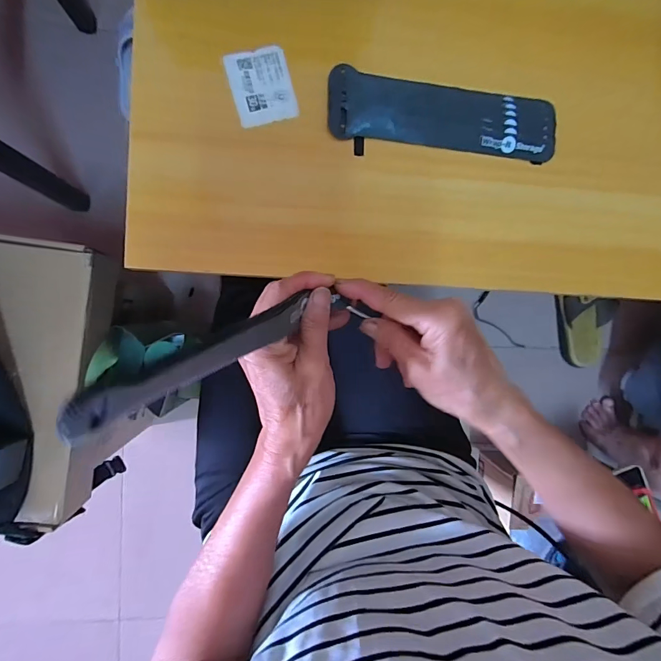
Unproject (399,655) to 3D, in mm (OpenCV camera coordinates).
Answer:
(38, 181, 215)

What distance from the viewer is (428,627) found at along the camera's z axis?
0.758 ft

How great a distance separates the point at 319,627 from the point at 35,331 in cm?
42.0

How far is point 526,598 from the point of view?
0.818ft

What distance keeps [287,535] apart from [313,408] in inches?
6.54

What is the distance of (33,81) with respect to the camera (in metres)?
0.759

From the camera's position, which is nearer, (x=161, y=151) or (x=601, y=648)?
(x=601, y=648)

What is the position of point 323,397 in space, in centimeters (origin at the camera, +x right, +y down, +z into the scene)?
(-0.4, 4.2, 24.2)

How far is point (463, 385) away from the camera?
0.248m

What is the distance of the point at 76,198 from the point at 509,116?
0.670 meters

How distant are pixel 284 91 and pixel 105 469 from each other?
600mm

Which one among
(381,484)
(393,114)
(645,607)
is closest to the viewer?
(645,607)

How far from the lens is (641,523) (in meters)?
0.275

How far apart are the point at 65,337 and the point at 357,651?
1.384 ft

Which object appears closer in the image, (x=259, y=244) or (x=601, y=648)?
(x=601, y=648)

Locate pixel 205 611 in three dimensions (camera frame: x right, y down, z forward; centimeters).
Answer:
(-8.6, 19.4, 26.6)

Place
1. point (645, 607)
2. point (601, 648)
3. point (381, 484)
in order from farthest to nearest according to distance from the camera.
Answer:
1. point (381, 484)
2. point (645, 607)
3. point (601, 648)

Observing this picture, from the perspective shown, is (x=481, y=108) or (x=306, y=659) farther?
(x=481, y=108)

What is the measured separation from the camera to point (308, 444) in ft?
0.809

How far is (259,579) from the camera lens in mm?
284

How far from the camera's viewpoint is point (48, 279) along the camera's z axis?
433 mm

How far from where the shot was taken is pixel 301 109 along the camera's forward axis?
319 millimetres

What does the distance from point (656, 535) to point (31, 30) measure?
3.901ft
